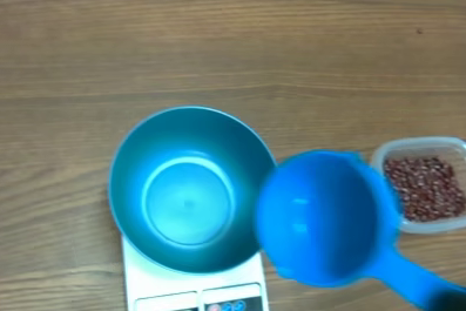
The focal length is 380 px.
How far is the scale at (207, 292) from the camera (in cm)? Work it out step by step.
Real span ≈ 15.2 cm
Opposite edges: (127, 298), (264, 288)
Apparent span = √((264 − 127)² + (298 − 288)²) = 137 px
Depth = focal length × real span / apparent span = 380 × 15.2 / 137 = 42.2 cm
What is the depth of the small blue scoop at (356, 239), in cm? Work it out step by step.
Real span ≈ 7.7 cm
Opposite edges: (299, 281), (399, 209)
Apparent span = √((399 − 299)² + (281 − 209)²) = 123 px
Depth = focal length × real span / apparent span = 380 × 7.7 / 123 = 23.8 cm
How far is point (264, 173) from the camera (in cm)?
40.1
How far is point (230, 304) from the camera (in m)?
0.424
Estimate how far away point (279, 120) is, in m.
0.524
